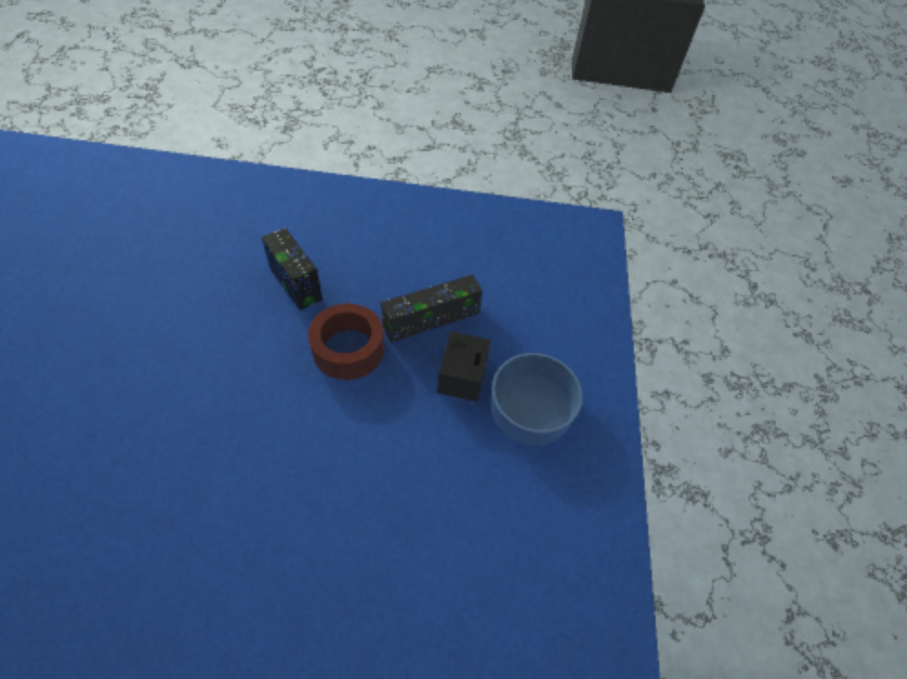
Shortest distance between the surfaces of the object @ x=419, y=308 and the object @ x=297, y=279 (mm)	111
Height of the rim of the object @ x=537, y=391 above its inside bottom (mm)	48
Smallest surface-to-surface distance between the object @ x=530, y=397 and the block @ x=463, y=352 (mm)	16
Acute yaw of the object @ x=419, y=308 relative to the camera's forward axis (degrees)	61
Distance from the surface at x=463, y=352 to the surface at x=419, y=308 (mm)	99
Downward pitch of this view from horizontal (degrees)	55
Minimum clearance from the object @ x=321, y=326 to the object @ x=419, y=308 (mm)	10
